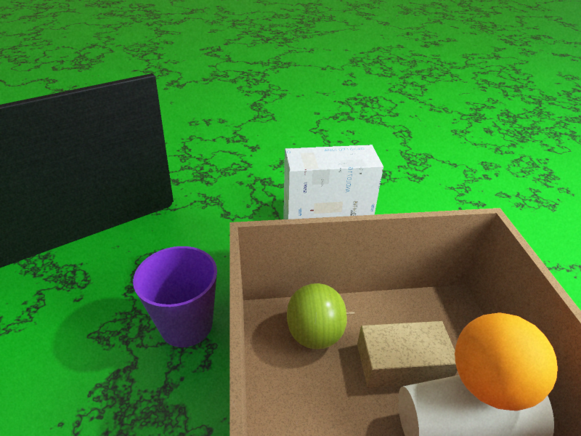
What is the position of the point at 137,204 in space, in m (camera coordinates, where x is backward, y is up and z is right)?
(-0.617, 0.019, -0.221)

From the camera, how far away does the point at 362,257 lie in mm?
493

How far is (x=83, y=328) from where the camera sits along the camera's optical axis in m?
0.485

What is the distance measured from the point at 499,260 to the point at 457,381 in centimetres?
15.9

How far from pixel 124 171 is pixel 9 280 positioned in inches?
7.69

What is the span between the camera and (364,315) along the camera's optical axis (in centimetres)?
50.4

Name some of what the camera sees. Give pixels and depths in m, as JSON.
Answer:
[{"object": "box", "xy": [405, 353], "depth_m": 0.425}, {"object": "cup", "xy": [465, 413], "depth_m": 0.355}]

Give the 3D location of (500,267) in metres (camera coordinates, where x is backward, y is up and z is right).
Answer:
(-0.469, -0.055, 0.230)

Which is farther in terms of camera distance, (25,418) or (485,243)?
(485,243)

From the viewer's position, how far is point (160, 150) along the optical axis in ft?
1.906

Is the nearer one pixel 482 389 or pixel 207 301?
pixel 482 389

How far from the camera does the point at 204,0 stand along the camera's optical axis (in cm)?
164.7

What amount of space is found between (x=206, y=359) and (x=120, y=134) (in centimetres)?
29.2

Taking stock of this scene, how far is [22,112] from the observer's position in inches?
17.75

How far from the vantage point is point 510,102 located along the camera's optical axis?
3.224 ft

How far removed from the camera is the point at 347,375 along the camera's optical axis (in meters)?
0.444

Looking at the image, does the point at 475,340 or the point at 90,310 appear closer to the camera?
the point at 475,340

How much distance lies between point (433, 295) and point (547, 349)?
211mm
